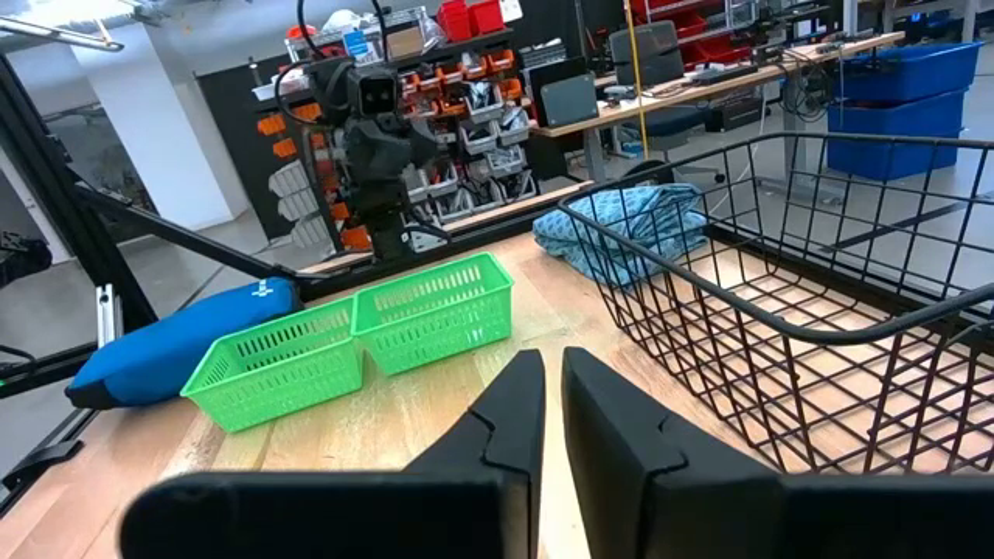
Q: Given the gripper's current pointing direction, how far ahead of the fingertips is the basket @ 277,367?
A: Close to 275 millimetres.
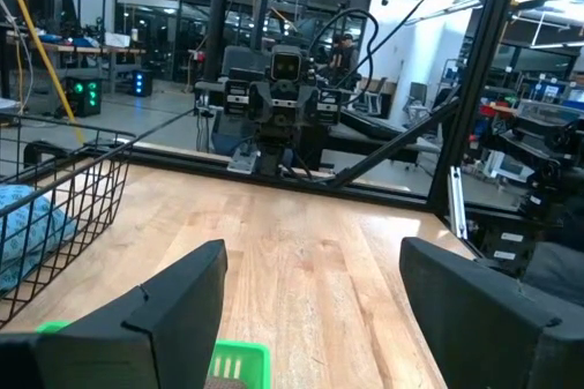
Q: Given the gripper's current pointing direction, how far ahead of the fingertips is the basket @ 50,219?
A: Close to 240 millimetres.
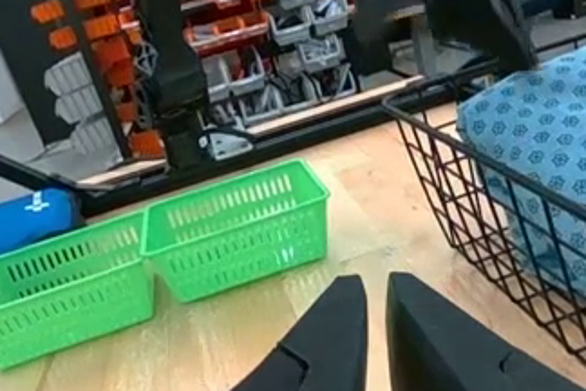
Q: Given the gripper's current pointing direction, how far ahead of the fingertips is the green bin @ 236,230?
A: Close to 309 millimetres.
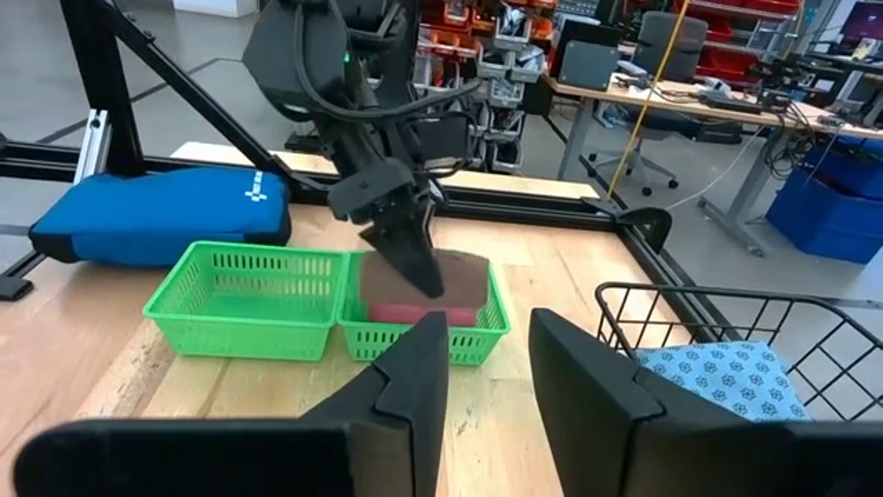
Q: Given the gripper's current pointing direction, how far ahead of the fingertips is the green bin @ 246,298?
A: Close to 316 millimetres.
